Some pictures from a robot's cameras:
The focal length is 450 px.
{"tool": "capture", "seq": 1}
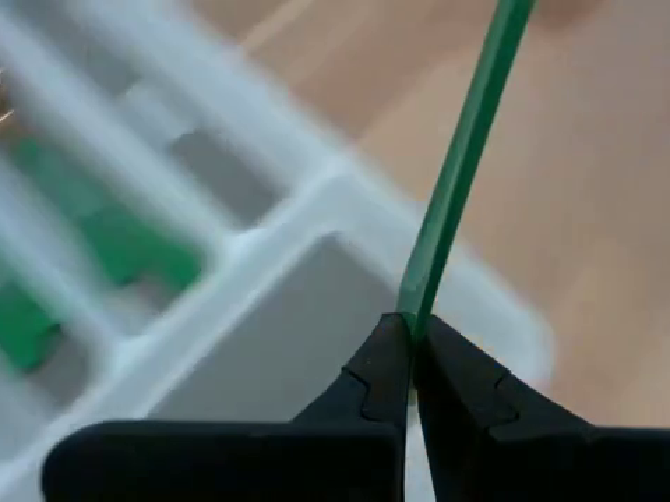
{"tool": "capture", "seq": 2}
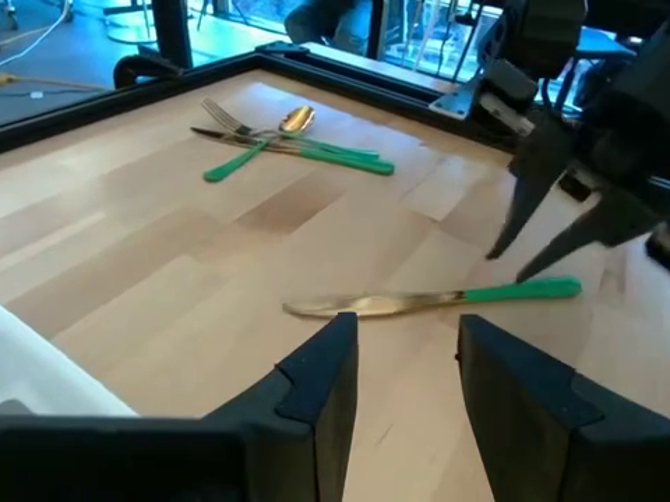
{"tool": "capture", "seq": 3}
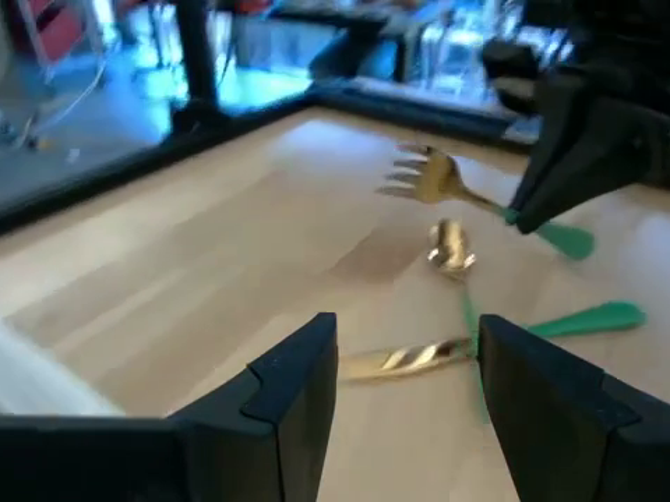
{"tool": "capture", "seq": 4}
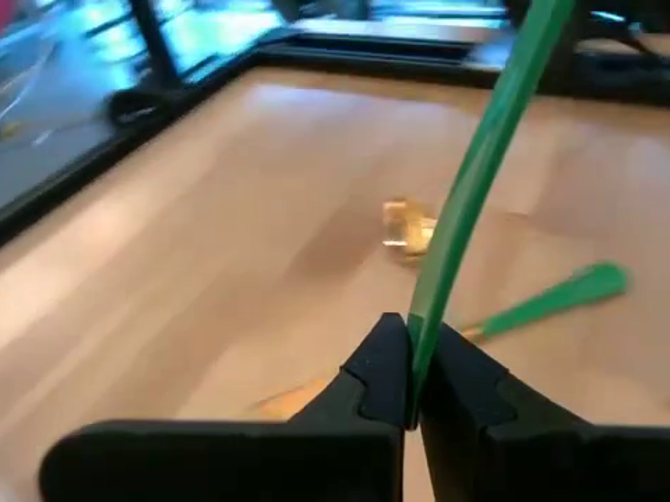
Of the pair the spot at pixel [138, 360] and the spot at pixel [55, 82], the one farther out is the spot at pixel [55, 82].
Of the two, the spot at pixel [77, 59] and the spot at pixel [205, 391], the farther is the spot at pixel [77, 59].
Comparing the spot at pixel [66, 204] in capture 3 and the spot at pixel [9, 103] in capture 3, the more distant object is the spot at pixel [9, 103] in capture 3.
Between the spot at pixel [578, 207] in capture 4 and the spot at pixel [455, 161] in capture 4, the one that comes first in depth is the spot at pixel [578, 207] in capture 4.
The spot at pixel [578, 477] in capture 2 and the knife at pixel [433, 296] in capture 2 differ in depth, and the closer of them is the spot at pixel [578, 477] in capture 2.
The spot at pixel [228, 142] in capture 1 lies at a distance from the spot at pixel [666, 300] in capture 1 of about 26 cm.
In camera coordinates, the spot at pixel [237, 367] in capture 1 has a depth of 22 cm.
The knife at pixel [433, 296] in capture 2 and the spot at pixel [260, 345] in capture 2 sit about 13 cm from each other.
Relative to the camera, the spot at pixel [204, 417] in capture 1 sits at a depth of 21 cm.
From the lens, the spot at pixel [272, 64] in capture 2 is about 68 cm away.
